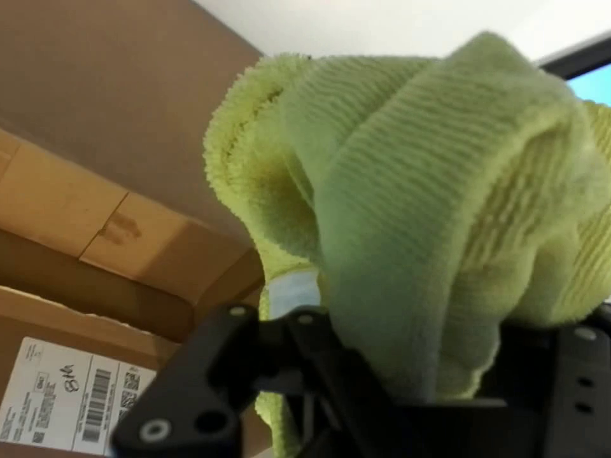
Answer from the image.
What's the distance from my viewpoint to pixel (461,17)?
About 44.3 cm
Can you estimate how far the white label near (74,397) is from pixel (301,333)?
About 40.2 cm
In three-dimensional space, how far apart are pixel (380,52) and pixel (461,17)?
About 7.9 cm
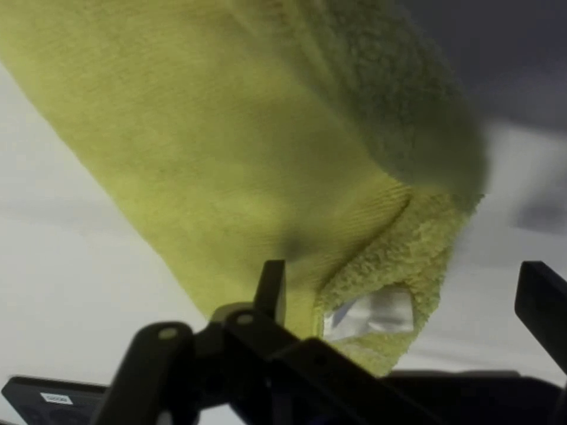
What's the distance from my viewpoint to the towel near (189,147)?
About 15.9 cm
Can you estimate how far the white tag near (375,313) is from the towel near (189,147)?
About 9.5 cm
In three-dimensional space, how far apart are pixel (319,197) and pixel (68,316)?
About 18.4 cm
